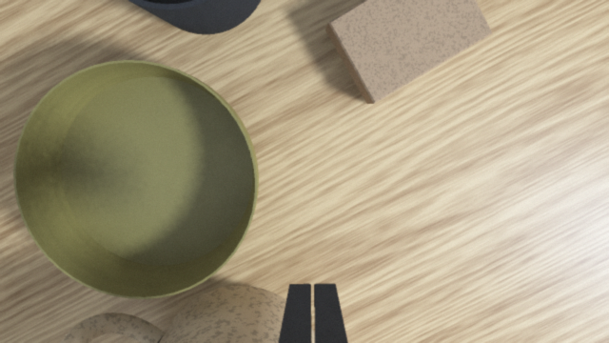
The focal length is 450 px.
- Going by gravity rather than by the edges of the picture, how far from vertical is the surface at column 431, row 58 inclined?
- Approximately 90 deg.
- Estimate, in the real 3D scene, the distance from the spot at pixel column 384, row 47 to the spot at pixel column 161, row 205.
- Approximately 14 cm.
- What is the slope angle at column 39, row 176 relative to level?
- Approximately 83 deg.
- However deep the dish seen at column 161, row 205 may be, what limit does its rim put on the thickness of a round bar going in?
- Approximately 11 cm.
